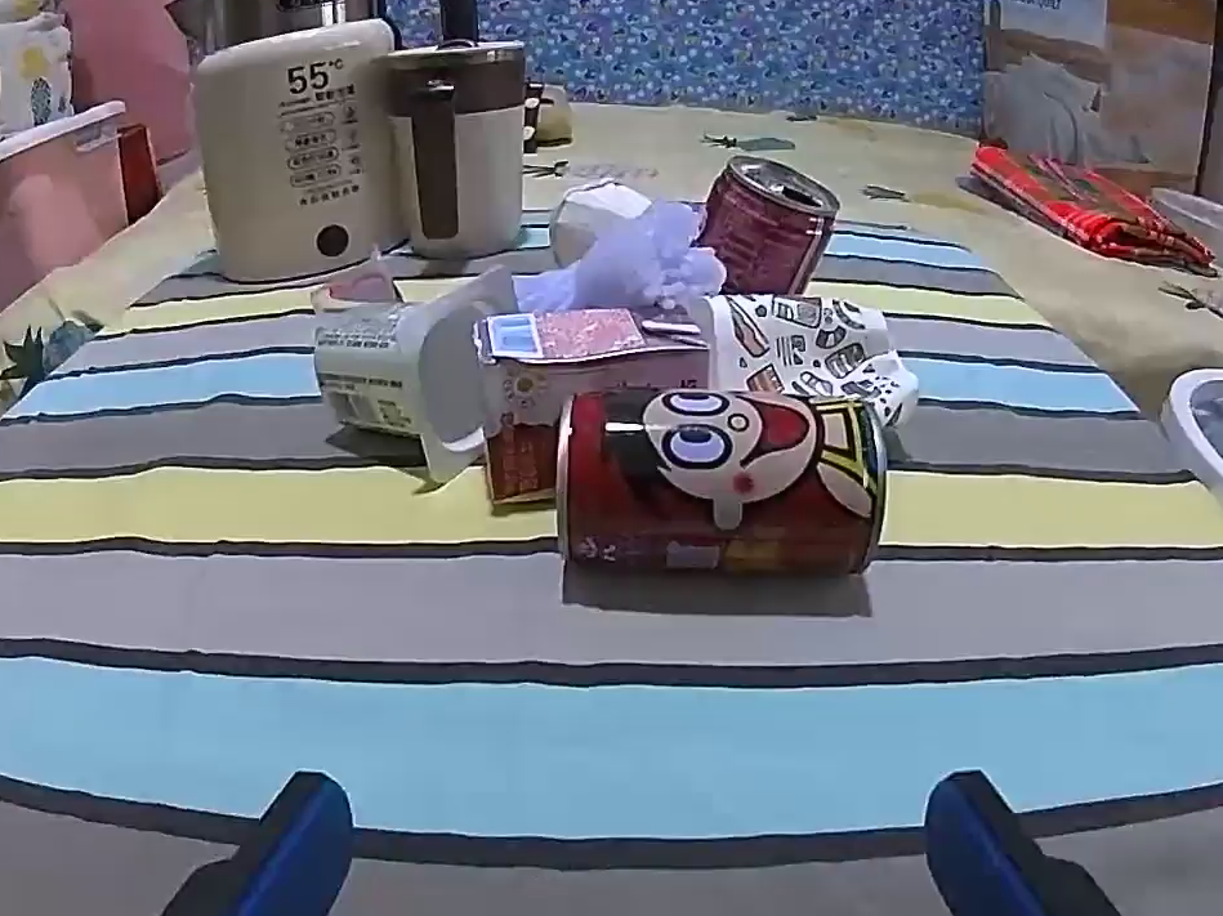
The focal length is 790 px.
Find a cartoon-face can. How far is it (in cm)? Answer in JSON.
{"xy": [668, 481], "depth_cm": 19.5}
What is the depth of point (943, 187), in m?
1.03
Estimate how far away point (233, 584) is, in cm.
21.6
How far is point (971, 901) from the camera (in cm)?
9.4
